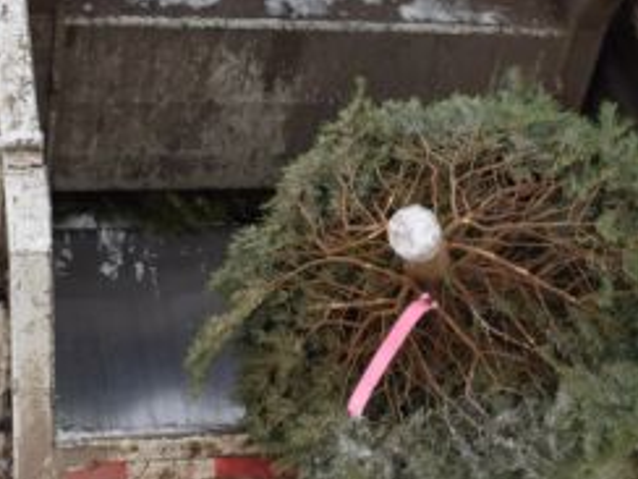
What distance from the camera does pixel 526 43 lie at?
434cm

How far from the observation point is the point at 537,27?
14.2 ft

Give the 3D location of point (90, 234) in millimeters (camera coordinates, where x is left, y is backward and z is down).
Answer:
(638, -4154, -15)

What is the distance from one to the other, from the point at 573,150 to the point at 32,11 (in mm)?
1866

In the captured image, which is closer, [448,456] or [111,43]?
[448,456]

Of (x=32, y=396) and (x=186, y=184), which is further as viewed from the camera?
(x=186, y=184)

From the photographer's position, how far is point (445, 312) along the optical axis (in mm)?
2542

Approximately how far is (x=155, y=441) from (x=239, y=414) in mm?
388

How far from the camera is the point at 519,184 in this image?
2.65 m

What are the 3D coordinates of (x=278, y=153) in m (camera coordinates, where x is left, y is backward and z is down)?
(0.12, -4.45, -0.26)

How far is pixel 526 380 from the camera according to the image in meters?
2.56

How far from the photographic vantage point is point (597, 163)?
2.72 metres

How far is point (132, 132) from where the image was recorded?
434 centimetres

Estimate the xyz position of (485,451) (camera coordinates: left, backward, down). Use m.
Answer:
(-0.28, -2.50, 0.36)

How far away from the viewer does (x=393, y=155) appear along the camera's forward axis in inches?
107

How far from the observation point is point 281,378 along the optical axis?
2659 millimetres

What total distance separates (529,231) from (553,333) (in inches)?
7.4

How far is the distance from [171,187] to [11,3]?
150 centimetres

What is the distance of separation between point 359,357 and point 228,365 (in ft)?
3.39

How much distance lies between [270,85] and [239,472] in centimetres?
180
